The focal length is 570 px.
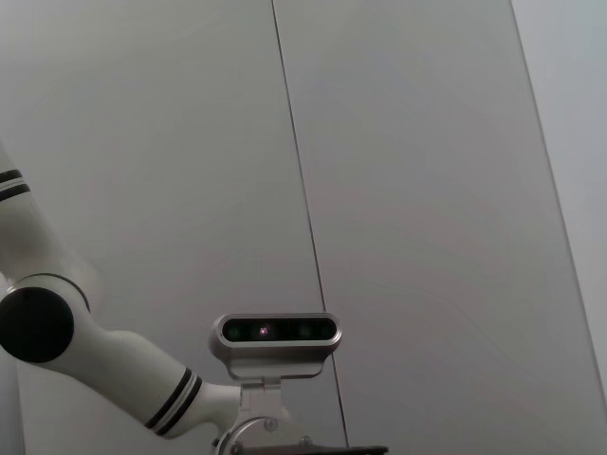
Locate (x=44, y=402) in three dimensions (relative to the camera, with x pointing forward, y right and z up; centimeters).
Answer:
(68.2, -31.2, -20.4)

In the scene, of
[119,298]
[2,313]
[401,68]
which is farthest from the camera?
[401,68]

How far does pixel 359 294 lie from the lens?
0.78 meters

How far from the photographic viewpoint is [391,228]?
2.656ft

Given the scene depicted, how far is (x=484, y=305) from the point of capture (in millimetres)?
820

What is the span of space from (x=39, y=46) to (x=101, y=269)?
318mm

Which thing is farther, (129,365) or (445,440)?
(445,440)

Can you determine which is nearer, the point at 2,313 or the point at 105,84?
the point at 2,313

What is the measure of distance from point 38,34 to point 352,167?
0.46 m

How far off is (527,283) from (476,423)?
0.21 meters

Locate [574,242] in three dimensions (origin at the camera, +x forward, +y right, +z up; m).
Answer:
(0.877, 0.400, -0.020)

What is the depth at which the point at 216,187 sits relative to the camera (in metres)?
0.77

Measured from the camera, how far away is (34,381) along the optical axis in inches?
27.01

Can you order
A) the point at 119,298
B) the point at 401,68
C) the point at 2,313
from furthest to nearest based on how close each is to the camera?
1. the point at 401,68
2. the point at 119,298
3. the point at 2,313

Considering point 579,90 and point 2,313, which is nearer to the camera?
point 2,313

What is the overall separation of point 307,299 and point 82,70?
1.421 feet

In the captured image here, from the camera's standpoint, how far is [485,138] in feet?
2.87

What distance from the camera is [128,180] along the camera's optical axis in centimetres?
75.9

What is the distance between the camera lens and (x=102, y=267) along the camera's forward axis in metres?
0.73

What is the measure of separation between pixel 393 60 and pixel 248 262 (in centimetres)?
37.9

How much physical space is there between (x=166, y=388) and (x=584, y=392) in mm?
629

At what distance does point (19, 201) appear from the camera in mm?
486

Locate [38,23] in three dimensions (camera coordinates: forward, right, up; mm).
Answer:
(788, -369, 280)
